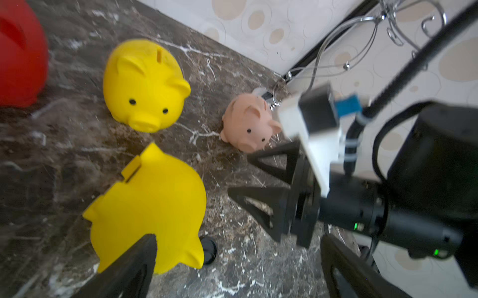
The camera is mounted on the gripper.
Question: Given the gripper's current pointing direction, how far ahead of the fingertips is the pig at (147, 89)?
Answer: 142 millimetres.

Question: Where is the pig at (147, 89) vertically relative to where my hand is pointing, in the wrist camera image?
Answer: Up by 58 millimetres.

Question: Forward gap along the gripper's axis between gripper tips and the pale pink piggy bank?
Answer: 228 millimetres.

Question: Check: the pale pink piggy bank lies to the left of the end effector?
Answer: No.

